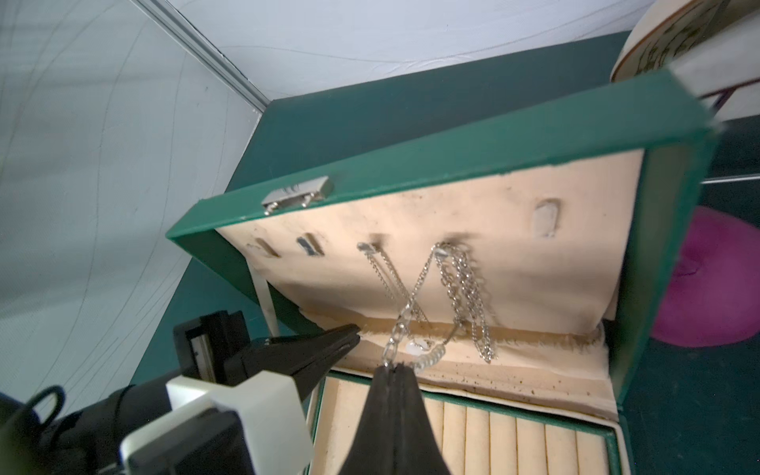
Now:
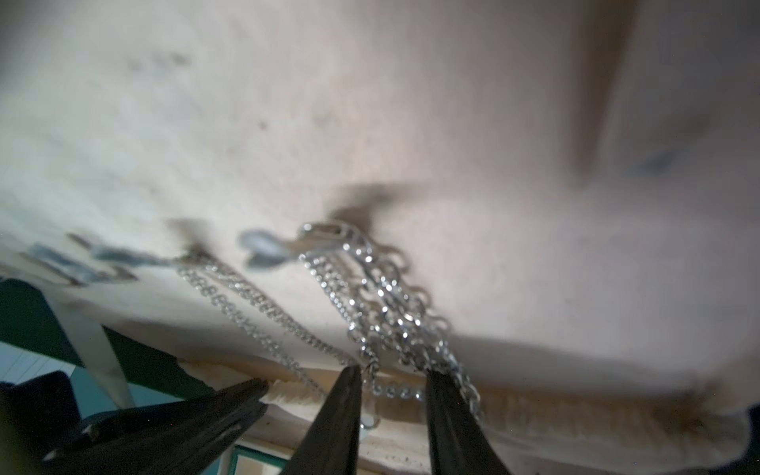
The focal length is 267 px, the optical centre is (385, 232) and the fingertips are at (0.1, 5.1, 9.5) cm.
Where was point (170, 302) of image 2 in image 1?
[325, 270]
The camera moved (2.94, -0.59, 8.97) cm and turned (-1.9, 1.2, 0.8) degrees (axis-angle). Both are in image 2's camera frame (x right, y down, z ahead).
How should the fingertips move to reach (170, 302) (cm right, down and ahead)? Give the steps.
Same point in image 1: (325, 270)
Lens distortion: small
With the camera's turn undone = (325, 270) rotated by (1.9, -1.2, -0.8) degrees = (320, 262)
Disparity in x = 320 - 170 = 150 px
Pixels from centre = 320 - 385 = -65 px
Depth = (focal length × move right - pixels from centre × move ahead) / disparity = (267 × 2.94 - (-65) × 8.97) / 150 = (784.98 - (-583.05)) / 150 = 1368.03 / 150 = 9.1 cm
Right of the camera ≈ -7.4 cm
Down from the camera ≈ 2.2 cm
Offset = (right, down, depth) - fingertips = (-7.4, 2.2, 9.1) - (0.1, 5.1, 9.5) = (-7.5, -2.9, -0.4) cm
Would closing now pinch that exact spot? no
